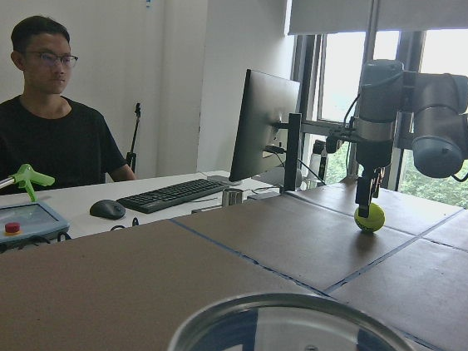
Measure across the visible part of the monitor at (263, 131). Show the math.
Real span ≈ 31.4 cm
Endpoints: (257, 174), (273, 76)
Apparent span = √((273 - 257)² + (174 - 76)²) = 99 px
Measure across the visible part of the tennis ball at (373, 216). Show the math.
Real span ≈ 6.4 cm
Endpoints: (357, 223), (384, 212)
Apparent span = √((384 - 357)² + (223 - 212)²) = 29 px
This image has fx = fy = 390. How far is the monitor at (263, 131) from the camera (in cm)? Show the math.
Depth = focal length · real span / apparent span = 390 · 31.4 / 99 = 123.7 cm
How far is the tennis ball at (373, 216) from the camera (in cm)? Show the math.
Depth = focal length · real span / apparent span = 390 · 6.4 / 29 = 86.1 cm
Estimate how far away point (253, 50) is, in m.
2.729
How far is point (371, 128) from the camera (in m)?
0.720
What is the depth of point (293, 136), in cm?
128.2
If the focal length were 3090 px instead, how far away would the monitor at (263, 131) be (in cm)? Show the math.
Depth = focal length · real span / apparent span = 3090 · 31.4 / 99 = 980.1 cm
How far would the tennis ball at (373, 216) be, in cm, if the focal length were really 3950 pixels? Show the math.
Depth = focal length · real span / apparent span = 3950 · 6.4 / 29 = 871.7 cm
